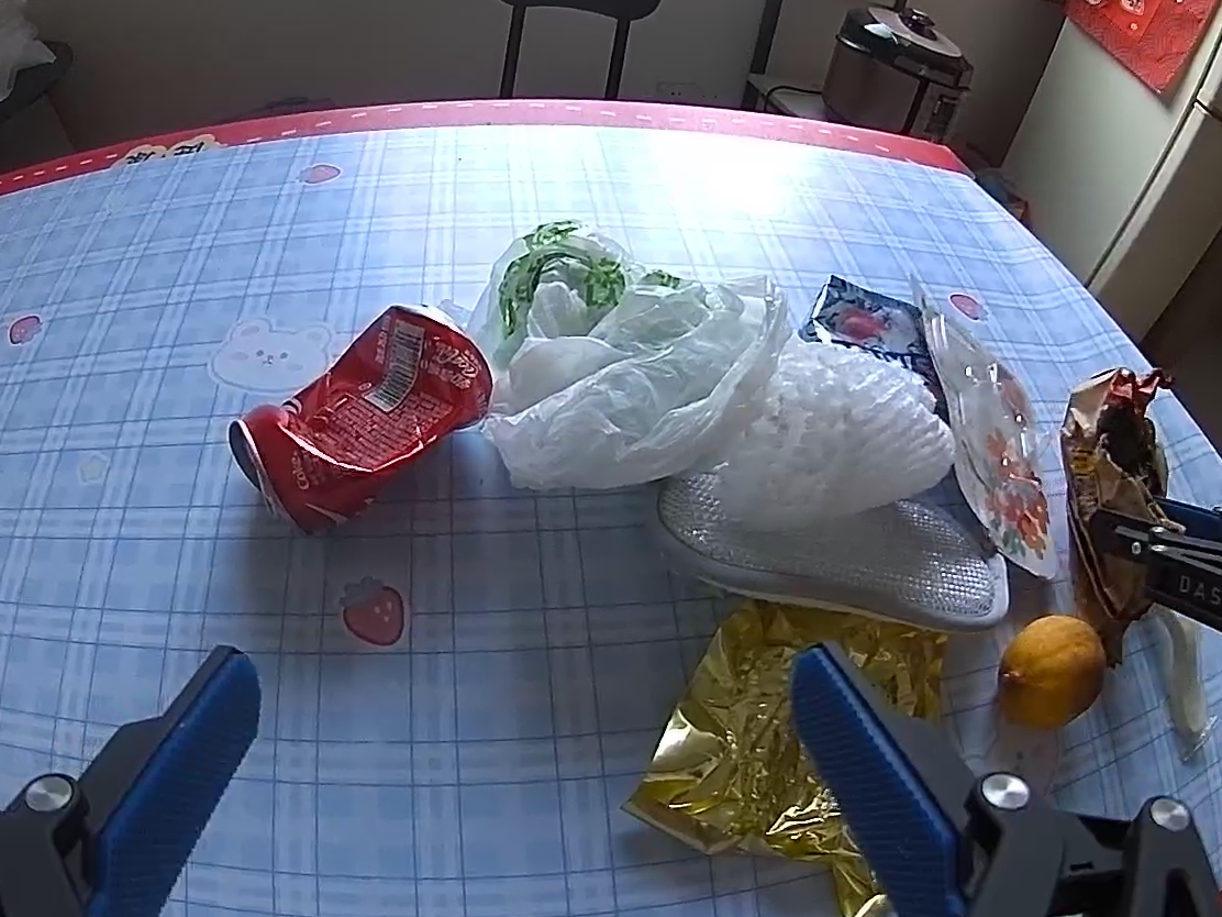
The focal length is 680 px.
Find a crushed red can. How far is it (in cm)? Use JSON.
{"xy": [365, 415], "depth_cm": 26.5}
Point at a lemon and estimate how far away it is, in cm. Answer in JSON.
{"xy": [1055, 667], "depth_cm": 20.1}
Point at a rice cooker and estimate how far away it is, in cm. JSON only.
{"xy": [903, 64], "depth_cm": 90.4}
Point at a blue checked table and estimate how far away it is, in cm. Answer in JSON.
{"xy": [112, 443], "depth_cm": 29.2}
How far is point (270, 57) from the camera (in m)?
1.024
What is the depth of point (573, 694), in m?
0.240
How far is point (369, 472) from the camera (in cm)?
22.8
